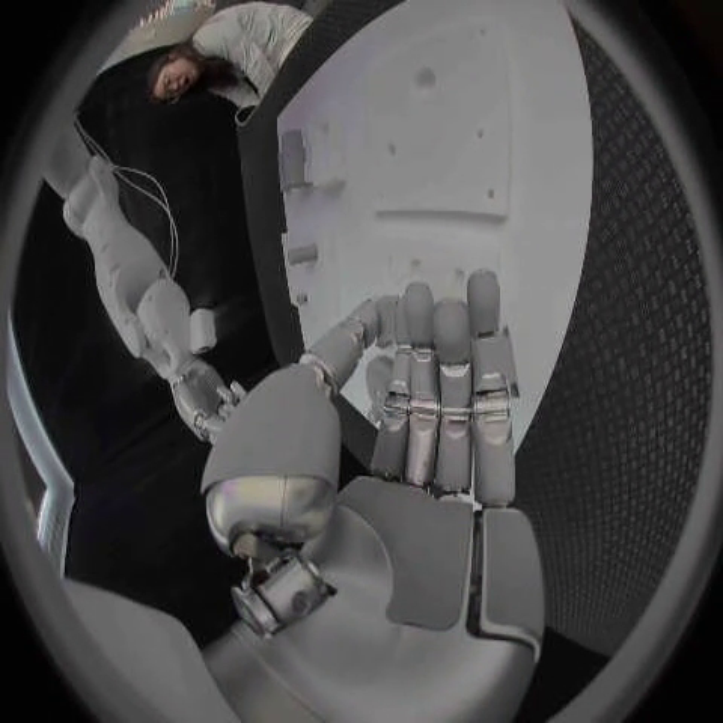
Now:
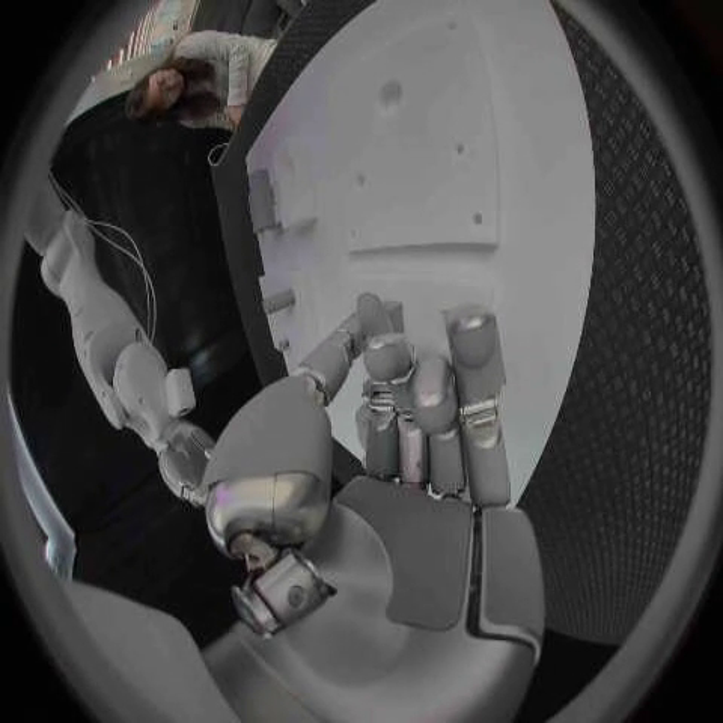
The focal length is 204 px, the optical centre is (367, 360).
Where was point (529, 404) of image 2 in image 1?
[528, 366]
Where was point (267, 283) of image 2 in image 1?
[290, 239]
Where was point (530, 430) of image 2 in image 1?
[528, 391]
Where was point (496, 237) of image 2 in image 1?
[506, 210]
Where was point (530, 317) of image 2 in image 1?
[533, 284]
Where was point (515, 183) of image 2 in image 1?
[526, 167]
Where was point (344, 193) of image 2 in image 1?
[374, 160]
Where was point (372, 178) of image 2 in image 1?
[402, 149]
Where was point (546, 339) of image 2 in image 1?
[545, 306]
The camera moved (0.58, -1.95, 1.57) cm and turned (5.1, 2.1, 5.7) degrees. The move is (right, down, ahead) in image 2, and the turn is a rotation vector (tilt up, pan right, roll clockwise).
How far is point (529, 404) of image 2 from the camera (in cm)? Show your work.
In image 1: (528, 366)
Lens distortion: too large to triangulate
Estimated depth: about 10.3 cm
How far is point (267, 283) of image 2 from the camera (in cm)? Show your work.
In image 1: (290, 239)
Lens distortion: too large to triangulate
Estimated depth: about 27.8 cm
